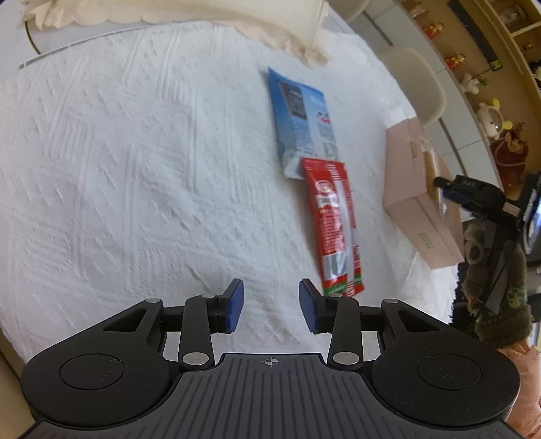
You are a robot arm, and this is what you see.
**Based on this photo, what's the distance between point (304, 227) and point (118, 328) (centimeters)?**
approximately 18.7 centimeters

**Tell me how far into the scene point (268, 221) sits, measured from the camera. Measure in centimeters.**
approximately 21.2 centimeters

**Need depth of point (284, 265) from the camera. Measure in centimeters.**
approximately 20.9 centimeters

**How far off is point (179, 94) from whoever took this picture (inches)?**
approximately 7.6 inches

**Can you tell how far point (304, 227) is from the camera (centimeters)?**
approximately 23.5 centimeters

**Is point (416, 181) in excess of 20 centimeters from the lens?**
yes

